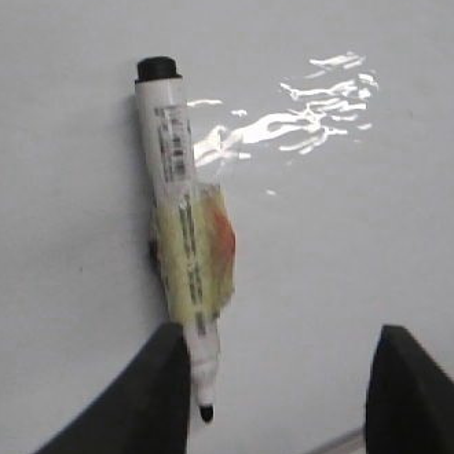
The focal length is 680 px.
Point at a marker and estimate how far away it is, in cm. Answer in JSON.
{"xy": [187, 204], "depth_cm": 21.9}
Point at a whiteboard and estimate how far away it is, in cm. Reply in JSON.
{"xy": [435, 70], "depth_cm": 26.3}
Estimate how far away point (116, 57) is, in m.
0.231
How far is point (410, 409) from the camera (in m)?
0.090
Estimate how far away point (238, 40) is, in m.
0.241
